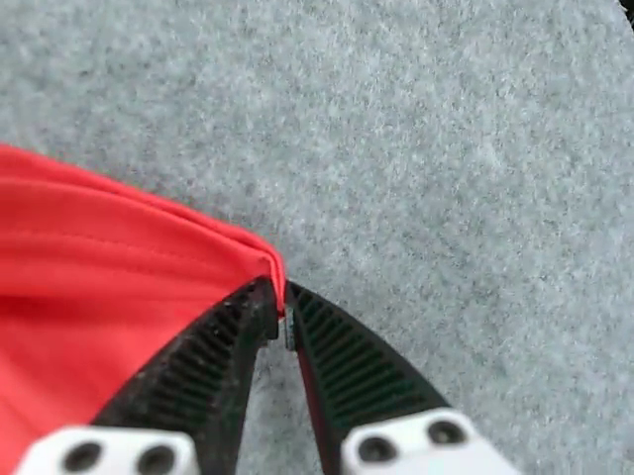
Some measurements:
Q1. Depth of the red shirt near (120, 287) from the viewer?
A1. About 0.137m

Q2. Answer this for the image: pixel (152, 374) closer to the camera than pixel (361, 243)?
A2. Yes

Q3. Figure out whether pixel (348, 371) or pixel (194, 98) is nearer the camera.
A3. Pixel (348, 371)

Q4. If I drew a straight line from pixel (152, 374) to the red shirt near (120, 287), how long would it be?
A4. About 0.053m

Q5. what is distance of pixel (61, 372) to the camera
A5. About 0.134m

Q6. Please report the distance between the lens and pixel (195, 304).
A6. About 0.144m

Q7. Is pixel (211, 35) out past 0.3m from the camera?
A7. No

